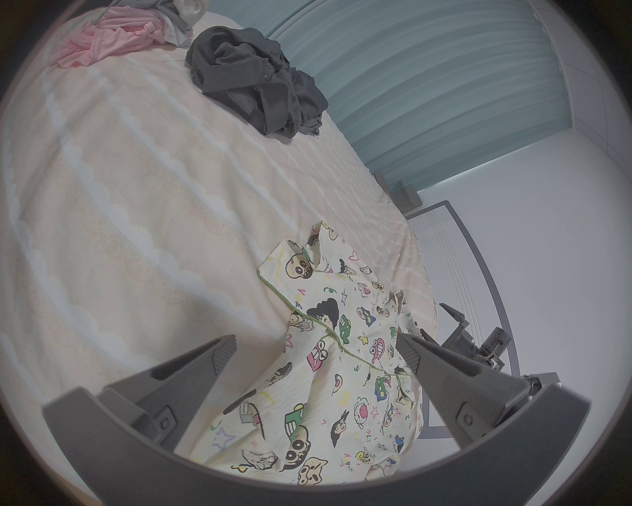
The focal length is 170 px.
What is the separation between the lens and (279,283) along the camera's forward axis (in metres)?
0.192

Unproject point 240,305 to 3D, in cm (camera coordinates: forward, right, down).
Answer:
(15.1, -7.0, 5.0)

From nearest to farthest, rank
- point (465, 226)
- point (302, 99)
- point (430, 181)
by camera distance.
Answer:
point (302, 99) → point (465, 226) → point (430, 181)

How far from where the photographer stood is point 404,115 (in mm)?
952

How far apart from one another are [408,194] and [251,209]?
1523 millimetres

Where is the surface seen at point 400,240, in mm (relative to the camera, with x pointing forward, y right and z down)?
(701, 379, -56)

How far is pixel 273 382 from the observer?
12.3 cm

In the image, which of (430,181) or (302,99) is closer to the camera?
(302,99)

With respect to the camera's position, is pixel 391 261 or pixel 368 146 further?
pixel 368 146

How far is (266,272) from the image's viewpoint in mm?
184

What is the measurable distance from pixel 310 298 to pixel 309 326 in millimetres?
37

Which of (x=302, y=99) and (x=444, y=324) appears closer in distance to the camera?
(x=302, y=99)

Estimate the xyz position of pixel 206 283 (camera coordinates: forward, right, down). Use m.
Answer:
(0.133, -0.095, 0.027)

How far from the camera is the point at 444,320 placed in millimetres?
699

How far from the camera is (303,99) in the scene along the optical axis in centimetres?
34.0

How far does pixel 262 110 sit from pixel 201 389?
0.362 metres

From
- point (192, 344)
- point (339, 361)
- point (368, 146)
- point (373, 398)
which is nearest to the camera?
point (192, 344)

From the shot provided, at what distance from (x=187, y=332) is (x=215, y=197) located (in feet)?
0.439

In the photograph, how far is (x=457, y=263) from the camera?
32.17 inches

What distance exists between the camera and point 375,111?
38.36 inches

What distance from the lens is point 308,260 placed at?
0.230 metres

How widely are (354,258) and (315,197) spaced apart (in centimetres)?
14.5

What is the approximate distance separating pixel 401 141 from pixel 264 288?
1.532m
